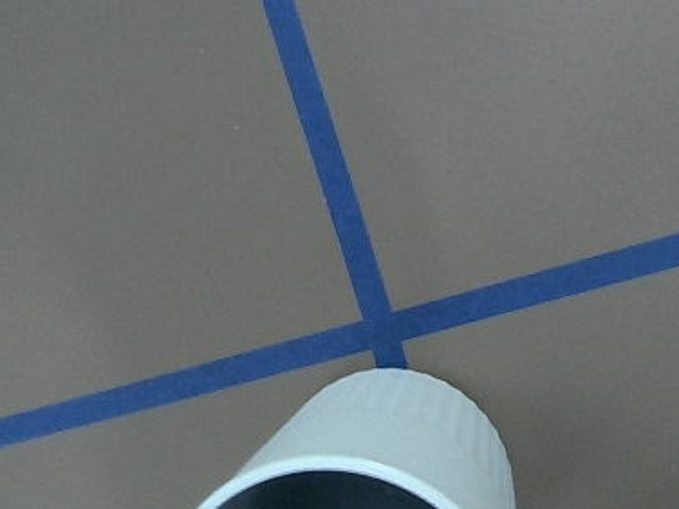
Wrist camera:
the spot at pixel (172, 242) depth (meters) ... 0.280
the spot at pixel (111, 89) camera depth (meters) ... 0.278
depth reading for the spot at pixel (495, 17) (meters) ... 0.254
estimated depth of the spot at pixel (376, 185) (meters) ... 0.266
